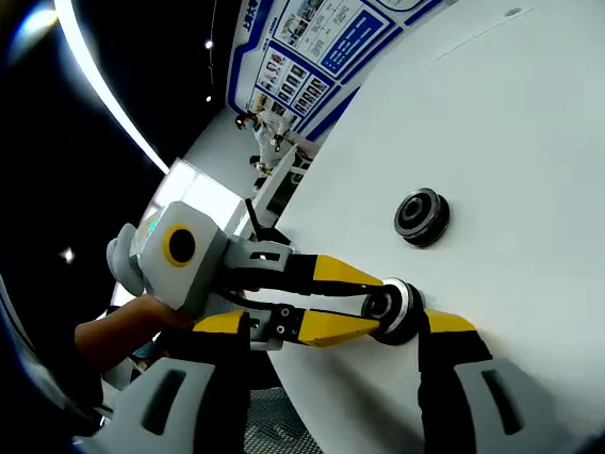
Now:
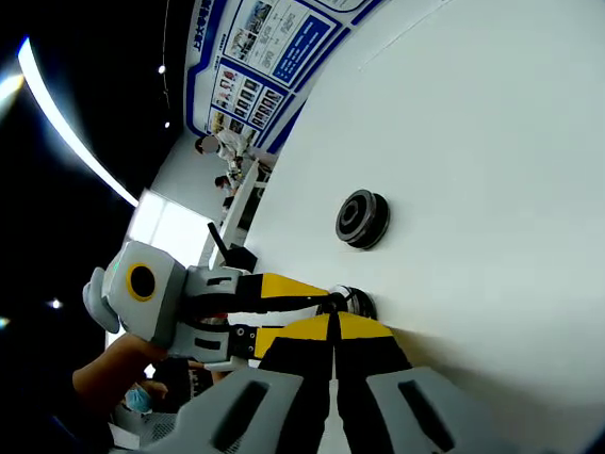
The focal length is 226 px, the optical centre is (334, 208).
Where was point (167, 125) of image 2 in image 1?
[208, 99]
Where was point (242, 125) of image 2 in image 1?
[284, 109]
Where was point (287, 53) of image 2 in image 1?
[337, 45]
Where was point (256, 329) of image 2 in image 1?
[303, 311]
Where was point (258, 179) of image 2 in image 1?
[294, 164]
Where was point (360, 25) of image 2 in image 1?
[414, 26]
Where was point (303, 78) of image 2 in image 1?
[350, 71]
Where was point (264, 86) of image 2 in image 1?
[311, 74]
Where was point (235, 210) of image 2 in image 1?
[266, 192]
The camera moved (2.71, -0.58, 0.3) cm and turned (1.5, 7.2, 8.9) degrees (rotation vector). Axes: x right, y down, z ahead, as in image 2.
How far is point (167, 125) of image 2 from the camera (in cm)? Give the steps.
Match in image 1: (208, 99)
Lens distortion: too large to triangulate
Depth: about 284.8 cm
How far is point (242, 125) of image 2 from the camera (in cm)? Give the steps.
Match in image 1: (284, 109)
Lens distortion: too large to triangulate
Depth: about 327.2 cm
